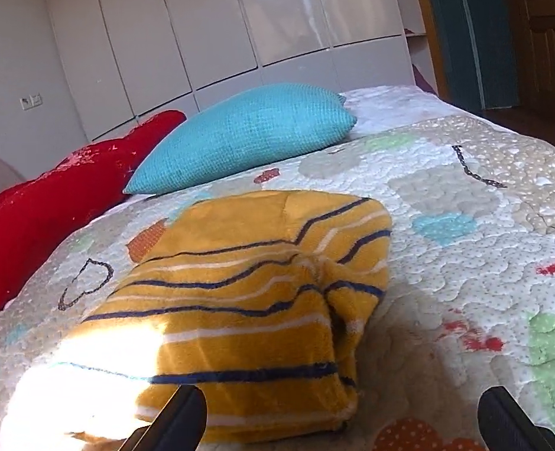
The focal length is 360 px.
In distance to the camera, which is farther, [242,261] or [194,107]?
[194,107]

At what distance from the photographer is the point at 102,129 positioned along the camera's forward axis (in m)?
2.232

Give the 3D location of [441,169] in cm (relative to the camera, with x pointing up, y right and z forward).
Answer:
(6.6, 17.7, 36.9)

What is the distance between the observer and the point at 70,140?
6.898 feet

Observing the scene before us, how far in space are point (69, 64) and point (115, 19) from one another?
446 mm

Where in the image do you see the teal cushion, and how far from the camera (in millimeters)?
(245, 137), 600 millimeters

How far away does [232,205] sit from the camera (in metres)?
0.351

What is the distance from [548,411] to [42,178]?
98.9cm

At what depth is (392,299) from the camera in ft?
0.729

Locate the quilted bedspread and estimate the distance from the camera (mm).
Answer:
[526,294], 179 mm

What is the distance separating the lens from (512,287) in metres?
0.188

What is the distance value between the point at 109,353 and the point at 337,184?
32.0 cm

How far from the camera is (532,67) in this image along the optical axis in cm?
214.2

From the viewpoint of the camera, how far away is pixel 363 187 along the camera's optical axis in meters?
0.401

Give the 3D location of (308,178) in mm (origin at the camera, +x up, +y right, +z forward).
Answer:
(61, 40, 474)

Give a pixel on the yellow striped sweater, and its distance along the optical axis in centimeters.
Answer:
[254, 317], 16.4 centimeters

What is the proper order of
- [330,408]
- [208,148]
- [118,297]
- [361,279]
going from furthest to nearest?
[208,148] → [118,297] → [361,279] → [330,408]

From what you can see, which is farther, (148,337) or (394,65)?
(394,65)

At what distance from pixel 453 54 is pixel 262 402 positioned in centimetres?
316.0

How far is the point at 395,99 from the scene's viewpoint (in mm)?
959
